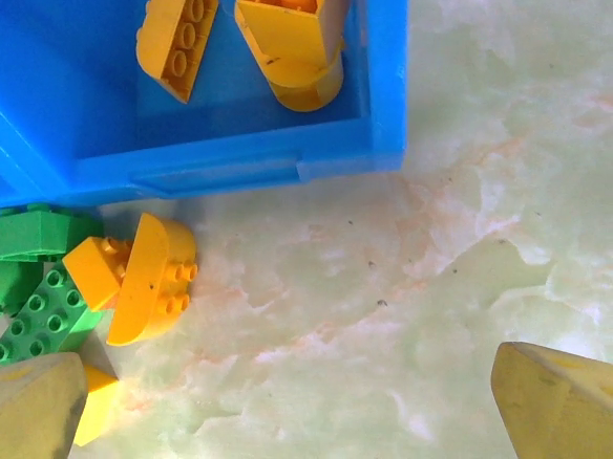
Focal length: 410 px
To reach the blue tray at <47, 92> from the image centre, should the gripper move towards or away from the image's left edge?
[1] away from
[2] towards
2

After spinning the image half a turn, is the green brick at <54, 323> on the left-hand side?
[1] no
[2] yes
1

